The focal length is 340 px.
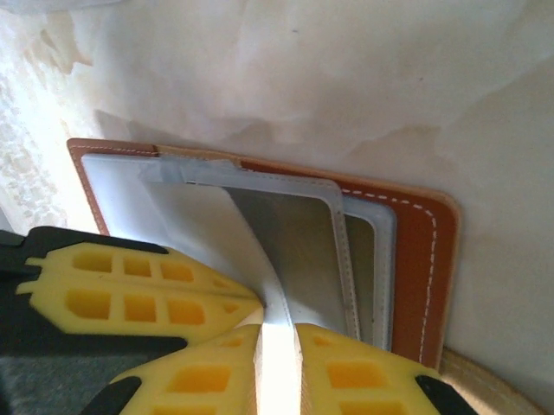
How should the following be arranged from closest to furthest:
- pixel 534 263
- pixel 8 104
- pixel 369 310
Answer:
pixel 534 263 < pixel 369 310 < pixel 8 104

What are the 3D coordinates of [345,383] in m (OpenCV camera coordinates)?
(0.014, 0.036, 0.071)

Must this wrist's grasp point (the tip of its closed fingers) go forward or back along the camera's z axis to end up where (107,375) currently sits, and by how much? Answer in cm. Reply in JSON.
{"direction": "back", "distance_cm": 2.3}

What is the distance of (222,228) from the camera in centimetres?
11.2

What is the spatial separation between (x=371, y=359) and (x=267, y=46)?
0.236 ft

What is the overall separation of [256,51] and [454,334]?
0.265ft

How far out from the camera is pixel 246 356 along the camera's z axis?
7.1 centimetres

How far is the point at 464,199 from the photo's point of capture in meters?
0.06

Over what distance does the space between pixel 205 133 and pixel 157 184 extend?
3.1cm

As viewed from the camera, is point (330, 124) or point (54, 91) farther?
point (54, 91)

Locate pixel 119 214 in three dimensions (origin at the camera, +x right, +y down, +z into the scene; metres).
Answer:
(-0.071, 0.002, 0.154)

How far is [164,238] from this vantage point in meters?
0.14

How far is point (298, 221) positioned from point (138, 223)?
3.42 inches

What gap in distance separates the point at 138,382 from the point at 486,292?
0.07 meters

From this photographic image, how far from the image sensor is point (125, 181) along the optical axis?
0.450 feet

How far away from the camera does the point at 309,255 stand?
9.3 cm

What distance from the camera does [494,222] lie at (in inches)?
2.43

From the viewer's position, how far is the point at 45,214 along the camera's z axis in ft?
1.11

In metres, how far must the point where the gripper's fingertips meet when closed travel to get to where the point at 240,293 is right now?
0.02

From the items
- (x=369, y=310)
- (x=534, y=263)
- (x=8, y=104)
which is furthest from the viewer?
(x=8, y=104)

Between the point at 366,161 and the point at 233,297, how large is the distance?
59 millimetres

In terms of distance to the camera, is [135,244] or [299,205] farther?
[135,244]

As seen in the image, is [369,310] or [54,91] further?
[54,91]

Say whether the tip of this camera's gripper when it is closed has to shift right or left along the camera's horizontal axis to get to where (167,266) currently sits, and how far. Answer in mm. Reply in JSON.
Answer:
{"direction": "left", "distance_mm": 36}

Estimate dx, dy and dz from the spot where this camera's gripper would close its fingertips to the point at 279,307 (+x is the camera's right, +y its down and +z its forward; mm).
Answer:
(0, -4, 18)

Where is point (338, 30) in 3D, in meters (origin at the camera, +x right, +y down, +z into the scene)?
(0.012, -0.035, 0.065)

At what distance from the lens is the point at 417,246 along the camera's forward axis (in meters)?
0.07
